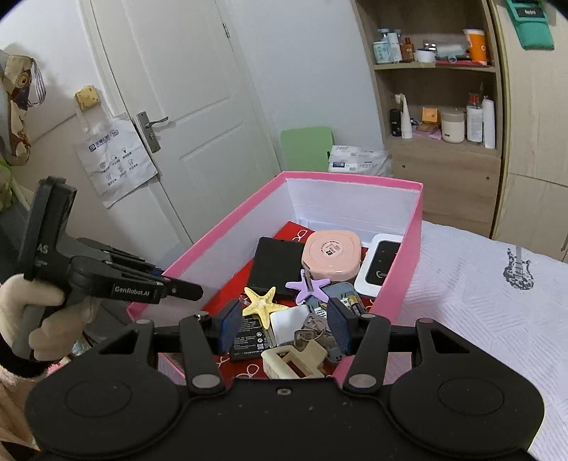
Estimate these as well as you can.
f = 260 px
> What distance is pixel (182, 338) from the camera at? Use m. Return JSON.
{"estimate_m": 0.077}
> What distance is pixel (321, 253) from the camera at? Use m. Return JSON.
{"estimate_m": 0.324}
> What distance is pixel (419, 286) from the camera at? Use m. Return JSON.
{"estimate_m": 0.295}
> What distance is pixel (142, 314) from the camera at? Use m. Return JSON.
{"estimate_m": 0.247}
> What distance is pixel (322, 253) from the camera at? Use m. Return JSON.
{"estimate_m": 0.322}
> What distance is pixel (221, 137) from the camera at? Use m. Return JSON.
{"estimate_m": 1.371}
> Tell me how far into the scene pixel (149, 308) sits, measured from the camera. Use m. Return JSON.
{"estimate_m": 0.253}
